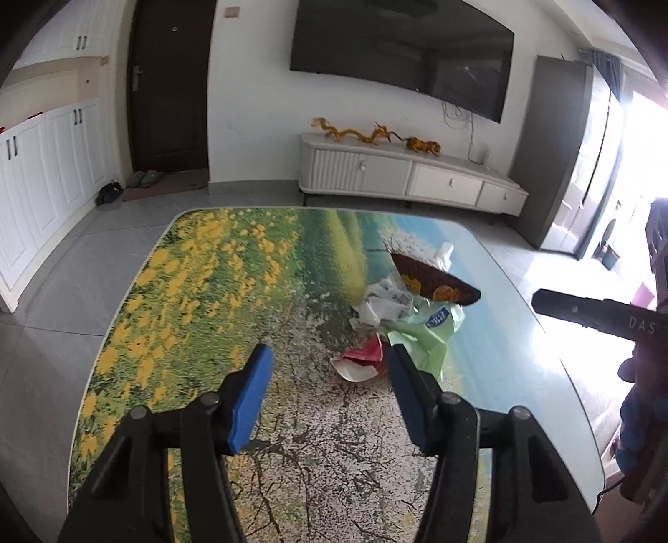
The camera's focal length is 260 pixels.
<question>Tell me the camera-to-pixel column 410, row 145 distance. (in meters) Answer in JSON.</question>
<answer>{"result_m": 1.44}</answer>
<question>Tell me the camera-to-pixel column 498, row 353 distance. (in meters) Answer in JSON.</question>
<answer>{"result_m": 0.25}</answer>
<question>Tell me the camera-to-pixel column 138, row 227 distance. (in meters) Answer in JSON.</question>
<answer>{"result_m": 1.22}</answer>
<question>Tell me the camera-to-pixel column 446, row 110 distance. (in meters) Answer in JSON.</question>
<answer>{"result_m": 1.39}</answer>
